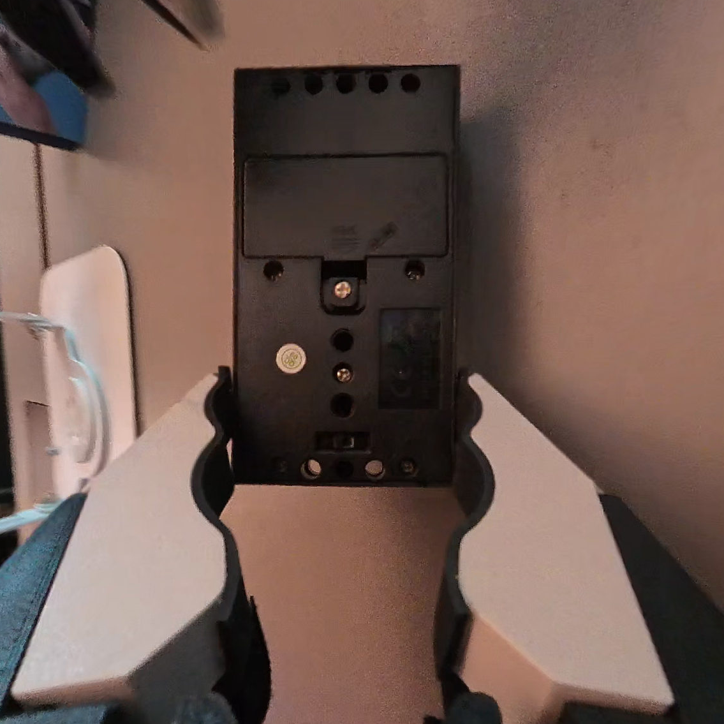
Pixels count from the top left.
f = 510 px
the grey table at (659, 215) vs the point at (591, 597) nearer camera - The point at (591, 597)
camera distance the point at (233, 8) minus the black box at (344, 273) - 99 mm
viewer distance to the point at (370, 43) - 183 mm
